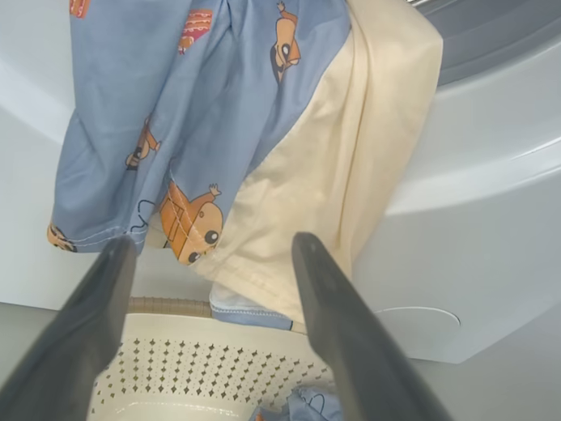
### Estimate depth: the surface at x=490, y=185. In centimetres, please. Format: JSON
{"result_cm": 26.8}

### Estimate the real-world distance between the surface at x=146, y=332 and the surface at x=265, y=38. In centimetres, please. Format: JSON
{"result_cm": 24.1}

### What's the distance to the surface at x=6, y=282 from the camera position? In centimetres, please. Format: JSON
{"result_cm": 32.9}

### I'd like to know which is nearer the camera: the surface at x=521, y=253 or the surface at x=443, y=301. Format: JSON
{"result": "surface at x=521, y=253"}

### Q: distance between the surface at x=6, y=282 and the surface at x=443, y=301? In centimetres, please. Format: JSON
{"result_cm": 38.7}

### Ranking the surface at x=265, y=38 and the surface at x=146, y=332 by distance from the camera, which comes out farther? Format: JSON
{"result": "surface at x=146, y=332"}

